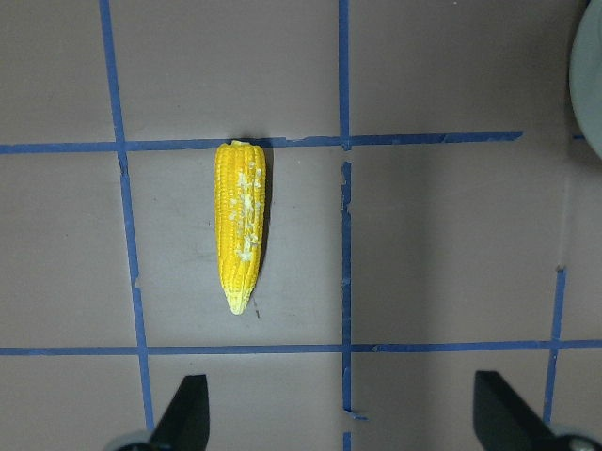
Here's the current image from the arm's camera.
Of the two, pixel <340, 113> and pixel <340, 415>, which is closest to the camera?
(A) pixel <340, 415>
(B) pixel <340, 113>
B
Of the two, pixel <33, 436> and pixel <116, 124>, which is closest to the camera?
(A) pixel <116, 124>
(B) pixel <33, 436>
A
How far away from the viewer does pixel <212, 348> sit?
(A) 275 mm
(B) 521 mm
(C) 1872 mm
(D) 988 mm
B
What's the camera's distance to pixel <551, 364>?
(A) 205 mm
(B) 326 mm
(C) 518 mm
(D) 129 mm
C
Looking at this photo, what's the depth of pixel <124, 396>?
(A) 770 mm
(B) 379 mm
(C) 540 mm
C
